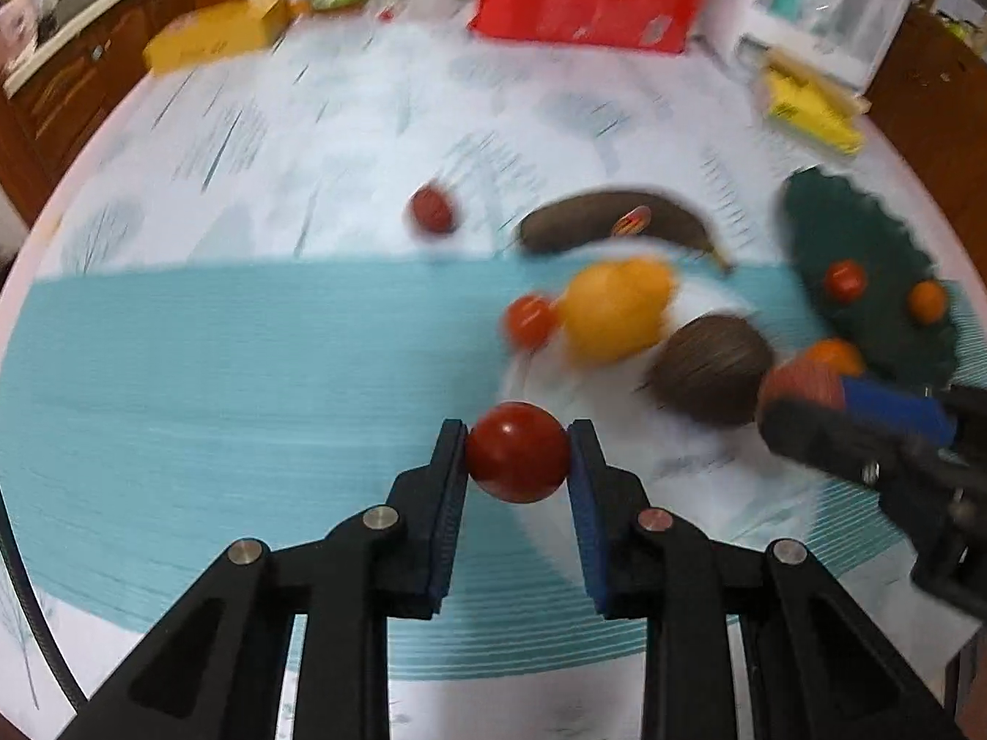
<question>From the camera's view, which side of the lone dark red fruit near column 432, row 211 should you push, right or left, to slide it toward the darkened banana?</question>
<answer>left</answer>
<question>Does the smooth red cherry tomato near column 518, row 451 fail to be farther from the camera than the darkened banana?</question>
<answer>yes</answer>
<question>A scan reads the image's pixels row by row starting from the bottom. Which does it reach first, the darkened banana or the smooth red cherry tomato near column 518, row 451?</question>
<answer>the smooth red cherry tomato</answer>
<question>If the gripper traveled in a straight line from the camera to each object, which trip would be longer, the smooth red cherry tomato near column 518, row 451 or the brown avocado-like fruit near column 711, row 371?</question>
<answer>the brown avocado-like fruit</answer>
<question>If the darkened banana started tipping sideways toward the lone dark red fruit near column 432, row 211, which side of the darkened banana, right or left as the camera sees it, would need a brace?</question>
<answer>left</answer>
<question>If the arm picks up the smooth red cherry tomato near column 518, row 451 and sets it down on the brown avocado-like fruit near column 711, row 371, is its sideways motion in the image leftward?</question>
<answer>no</answer>
